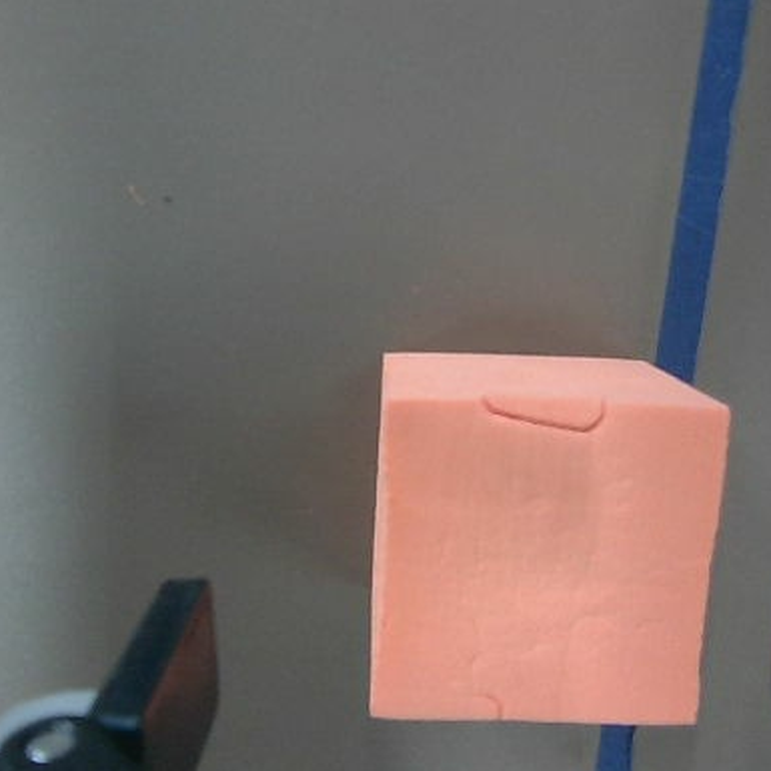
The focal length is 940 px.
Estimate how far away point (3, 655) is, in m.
0.230
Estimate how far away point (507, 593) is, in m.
0.168
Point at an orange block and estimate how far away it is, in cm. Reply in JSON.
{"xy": [549, 487], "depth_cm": 16.5}
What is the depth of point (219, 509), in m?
0.226
